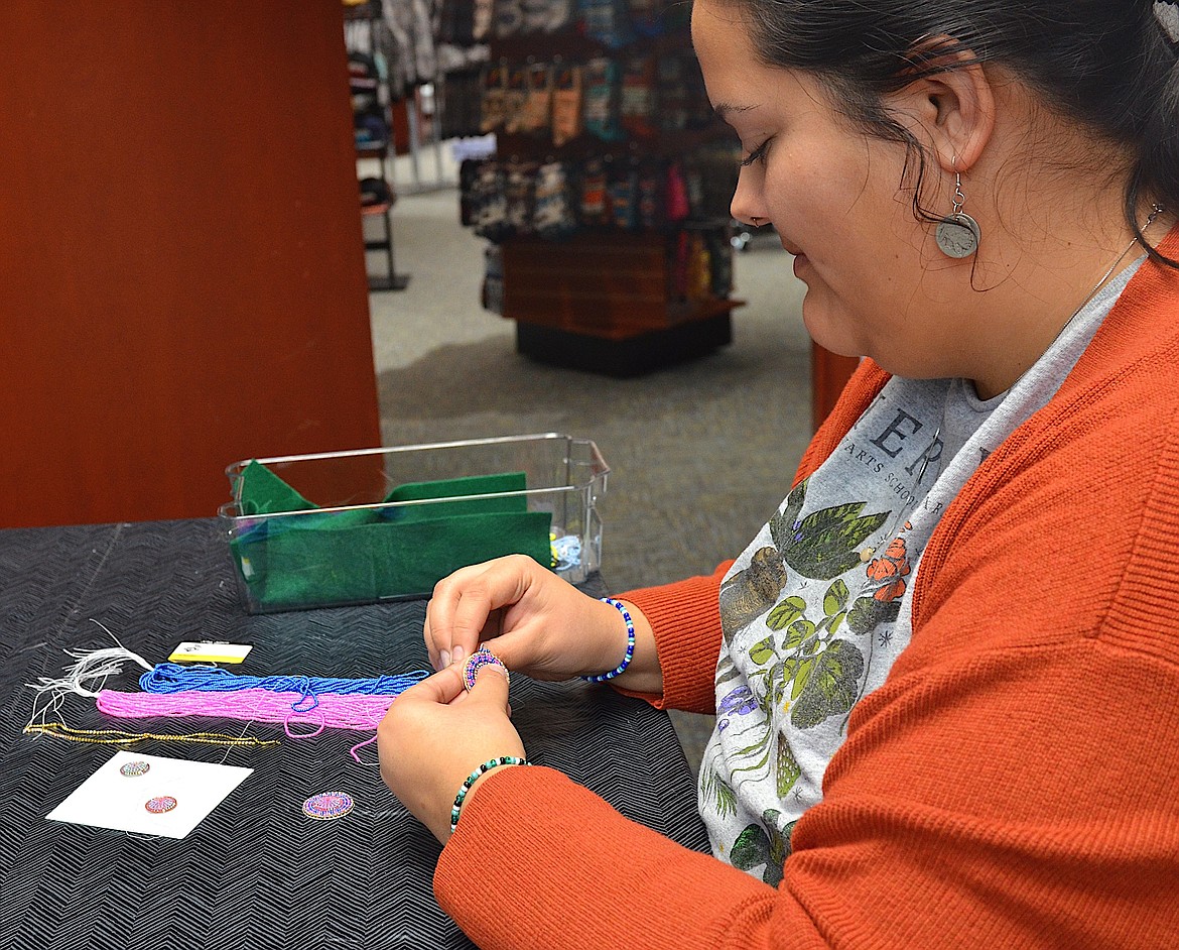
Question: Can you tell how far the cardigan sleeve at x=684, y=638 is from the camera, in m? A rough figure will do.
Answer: 1.31m

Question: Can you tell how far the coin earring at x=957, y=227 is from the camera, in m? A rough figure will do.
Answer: 1.01m

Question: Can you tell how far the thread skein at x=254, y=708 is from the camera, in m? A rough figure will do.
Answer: 1.27m

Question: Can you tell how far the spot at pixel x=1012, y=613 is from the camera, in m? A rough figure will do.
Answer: 0.92m

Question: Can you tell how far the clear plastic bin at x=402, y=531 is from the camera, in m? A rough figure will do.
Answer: 1.42m

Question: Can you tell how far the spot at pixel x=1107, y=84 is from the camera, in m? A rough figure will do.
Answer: 0.99m

